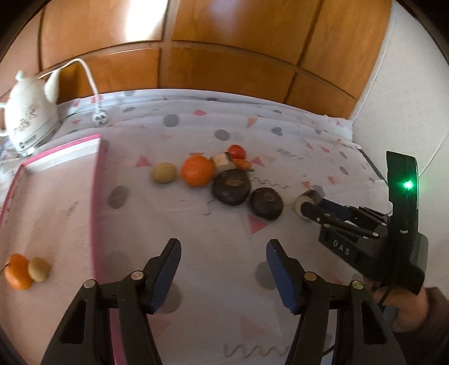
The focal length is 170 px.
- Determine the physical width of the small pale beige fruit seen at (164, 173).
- 3.1 cm
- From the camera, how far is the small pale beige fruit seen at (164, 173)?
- 20.0 cm
